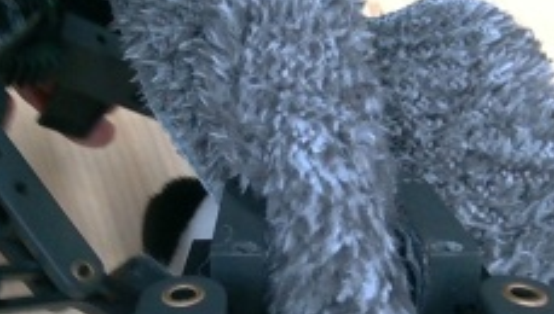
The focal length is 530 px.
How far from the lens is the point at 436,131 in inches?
4.79

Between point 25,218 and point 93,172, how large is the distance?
12.9 centimetres

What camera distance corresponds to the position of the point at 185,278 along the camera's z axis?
0.074m

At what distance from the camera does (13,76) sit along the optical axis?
13.8cm

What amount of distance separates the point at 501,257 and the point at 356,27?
5.2 centimetres

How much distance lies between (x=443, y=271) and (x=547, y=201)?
0.153ft

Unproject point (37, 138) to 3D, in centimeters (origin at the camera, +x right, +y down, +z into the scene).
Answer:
(-11.3, -0.8, 25.0)

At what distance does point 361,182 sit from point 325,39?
0.027 metres

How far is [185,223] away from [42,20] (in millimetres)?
73

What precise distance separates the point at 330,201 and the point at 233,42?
3.5 centimetres

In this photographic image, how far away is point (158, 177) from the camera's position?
0.241m

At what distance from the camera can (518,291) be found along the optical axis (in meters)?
0.071

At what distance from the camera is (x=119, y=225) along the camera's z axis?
9.04 inches

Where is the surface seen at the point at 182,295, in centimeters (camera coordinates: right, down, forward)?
(-1.3, 1.9, 7.2)

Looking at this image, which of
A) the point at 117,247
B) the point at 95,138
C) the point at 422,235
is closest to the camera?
the point at 422,235

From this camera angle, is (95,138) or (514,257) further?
(95,138)

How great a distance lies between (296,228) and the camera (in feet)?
0.254

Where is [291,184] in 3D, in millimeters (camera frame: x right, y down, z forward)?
(2, 4, 80)

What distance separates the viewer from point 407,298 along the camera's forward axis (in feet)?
0.248

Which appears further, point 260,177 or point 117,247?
point 117,247

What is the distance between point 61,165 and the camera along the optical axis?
0.800ft

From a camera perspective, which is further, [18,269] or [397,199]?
[18,269]

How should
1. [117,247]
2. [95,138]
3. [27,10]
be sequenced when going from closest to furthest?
[27,10] < [95,138] < [117,247]
